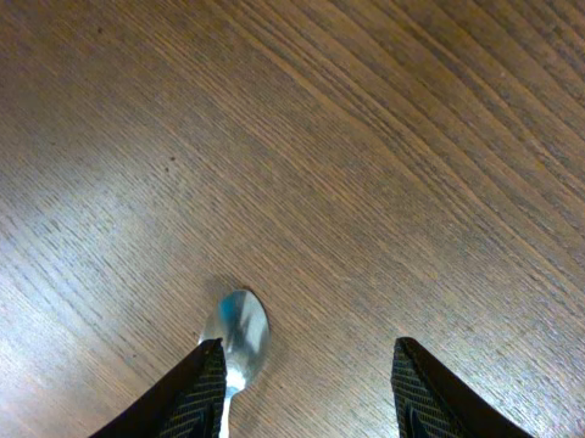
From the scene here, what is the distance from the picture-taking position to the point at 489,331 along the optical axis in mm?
132

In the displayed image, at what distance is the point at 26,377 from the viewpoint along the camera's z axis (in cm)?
23.4

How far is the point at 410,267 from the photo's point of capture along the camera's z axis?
13.5cm

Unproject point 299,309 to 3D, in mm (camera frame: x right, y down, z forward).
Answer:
(3, 36, 156)

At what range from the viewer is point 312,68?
0.125 m

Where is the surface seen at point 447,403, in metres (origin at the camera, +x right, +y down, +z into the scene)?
(0.025, 0.029, 0.061)

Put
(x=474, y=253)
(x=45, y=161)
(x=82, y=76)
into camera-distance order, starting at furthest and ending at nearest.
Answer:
(x=45, y=161) → (x=82, y=76) → (x=474, y=253)

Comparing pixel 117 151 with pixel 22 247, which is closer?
pixel 117 151

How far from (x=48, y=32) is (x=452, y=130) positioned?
154 mm

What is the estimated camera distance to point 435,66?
114 millimetres

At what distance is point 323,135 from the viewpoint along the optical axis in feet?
0.429

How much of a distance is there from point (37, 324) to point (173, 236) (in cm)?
11.1

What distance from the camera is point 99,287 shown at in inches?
7.47

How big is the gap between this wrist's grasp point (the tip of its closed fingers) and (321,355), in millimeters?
68

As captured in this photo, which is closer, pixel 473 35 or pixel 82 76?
pixel 473 35

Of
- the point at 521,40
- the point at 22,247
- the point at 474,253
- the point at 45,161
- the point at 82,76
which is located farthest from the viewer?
the point at 22,247

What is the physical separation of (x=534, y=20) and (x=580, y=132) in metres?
0.033

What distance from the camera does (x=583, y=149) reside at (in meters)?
0.107

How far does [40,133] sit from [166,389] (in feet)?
0.488

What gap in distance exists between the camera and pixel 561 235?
4.53 inches

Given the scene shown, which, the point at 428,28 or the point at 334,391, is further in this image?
the point at 334,391

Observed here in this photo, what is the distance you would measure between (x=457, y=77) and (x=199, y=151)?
0.091 metres

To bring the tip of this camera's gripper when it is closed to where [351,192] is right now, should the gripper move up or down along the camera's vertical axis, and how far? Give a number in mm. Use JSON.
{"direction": "up", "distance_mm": 43}

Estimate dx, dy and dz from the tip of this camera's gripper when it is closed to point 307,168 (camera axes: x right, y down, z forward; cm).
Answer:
(0.2, -5.1, 4.1)

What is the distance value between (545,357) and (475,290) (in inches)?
1.30

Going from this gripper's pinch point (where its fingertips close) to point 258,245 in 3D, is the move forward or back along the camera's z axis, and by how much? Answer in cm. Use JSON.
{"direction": "forward", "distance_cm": 5.7}

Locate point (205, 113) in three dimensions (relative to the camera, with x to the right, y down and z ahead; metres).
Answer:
(-0.031, -0.038, 0.143)
